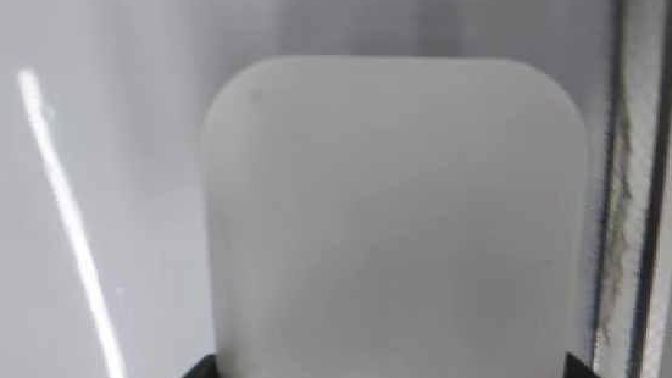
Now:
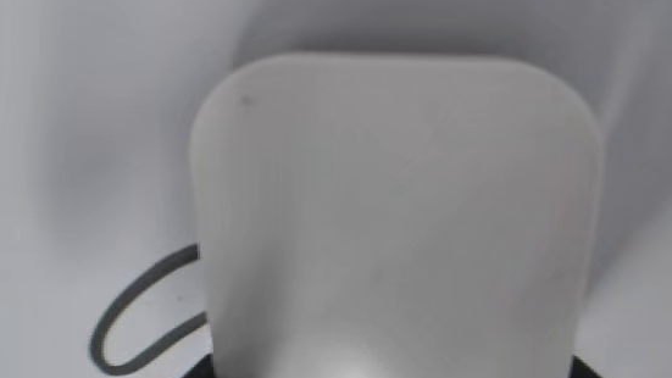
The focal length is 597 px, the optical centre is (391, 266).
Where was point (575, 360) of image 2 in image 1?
on the gripper
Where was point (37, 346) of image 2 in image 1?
out of view
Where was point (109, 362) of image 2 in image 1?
out of view
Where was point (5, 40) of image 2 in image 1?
out of view
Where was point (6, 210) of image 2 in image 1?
out of view
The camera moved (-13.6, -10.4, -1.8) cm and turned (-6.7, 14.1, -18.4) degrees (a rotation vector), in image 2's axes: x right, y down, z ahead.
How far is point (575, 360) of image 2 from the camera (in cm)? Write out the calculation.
Same point in image 1: it moves with the camera, so can't triangulate
Depth by eye ≈ 10.8 cm
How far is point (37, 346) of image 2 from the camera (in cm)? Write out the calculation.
Same point in image 1: out of view, so can't triangulate
Depth by eye ≈ 14.3 cm
